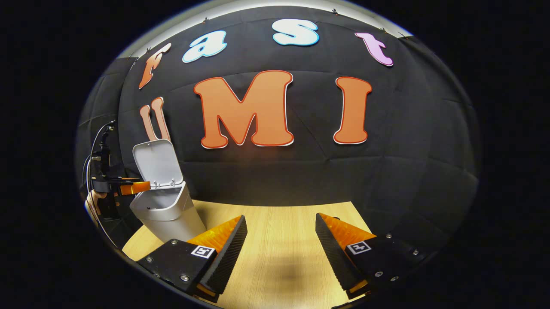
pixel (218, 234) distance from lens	4 inches.
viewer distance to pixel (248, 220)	25 inches.
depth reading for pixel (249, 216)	26 inches.
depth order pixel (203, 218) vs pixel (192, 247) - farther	Pixel (203, 218).
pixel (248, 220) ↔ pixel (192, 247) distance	26 inches.
